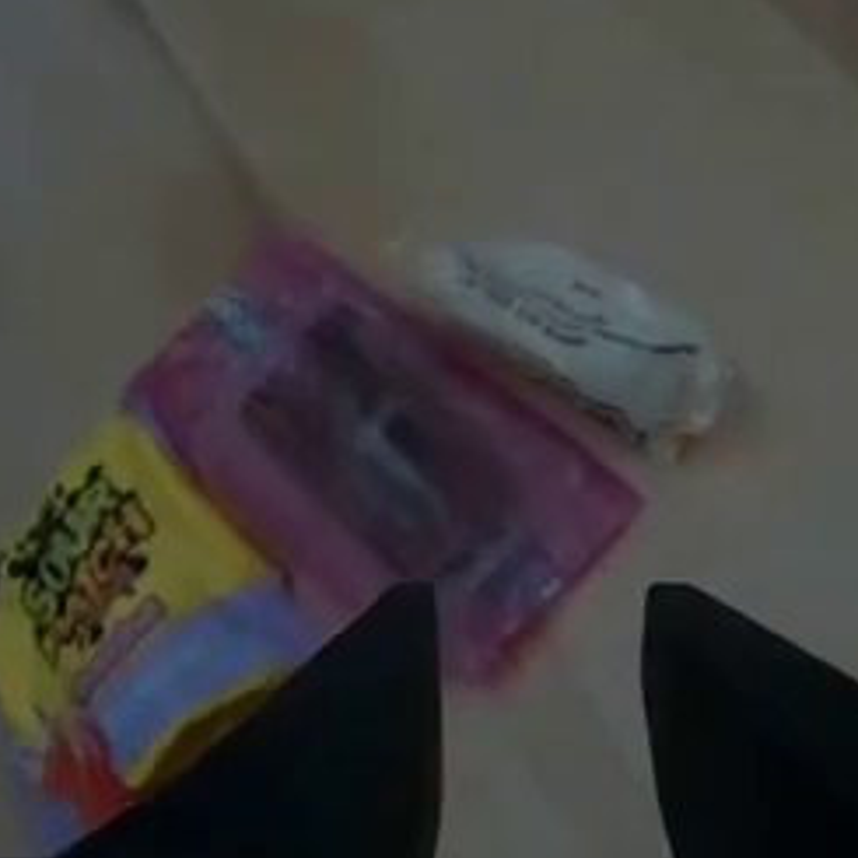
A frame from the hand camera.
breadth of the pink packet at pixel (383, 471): 2.2 in.
